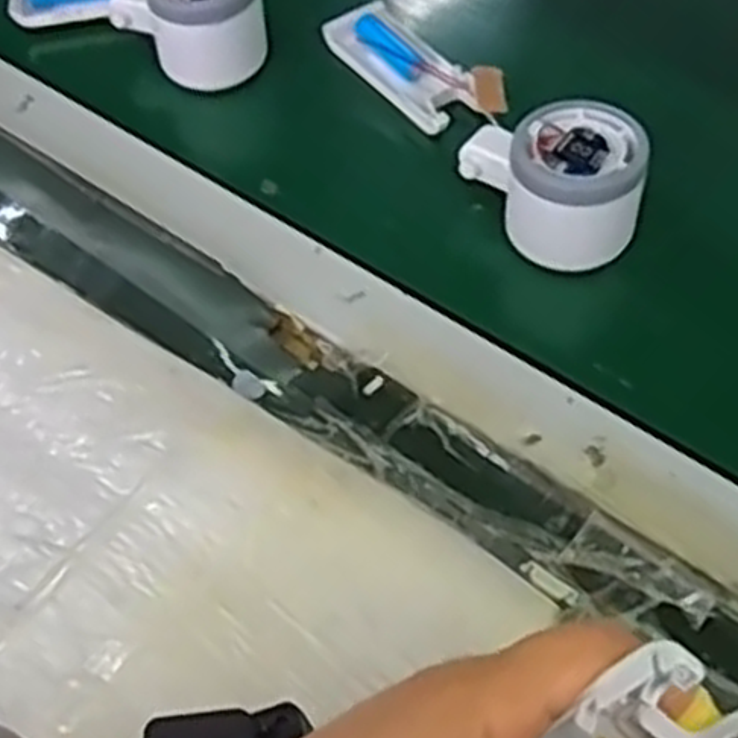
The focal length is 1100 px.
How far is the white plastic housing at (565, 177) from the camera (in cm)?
49.6
